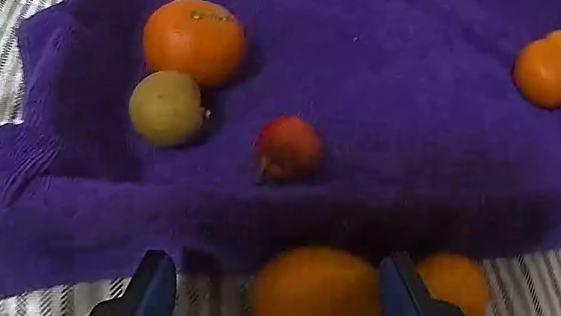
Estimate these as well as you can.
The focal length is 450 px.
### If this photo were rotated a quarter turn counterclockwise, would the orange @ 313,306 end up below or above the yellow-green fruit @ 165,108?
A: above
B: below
A: above

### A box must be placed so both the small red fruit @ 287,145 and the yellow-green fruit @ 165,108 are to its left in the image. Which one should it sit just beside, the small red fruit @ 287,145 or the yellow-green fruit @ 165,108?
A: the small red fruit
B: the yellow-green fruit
A: the small red fruit

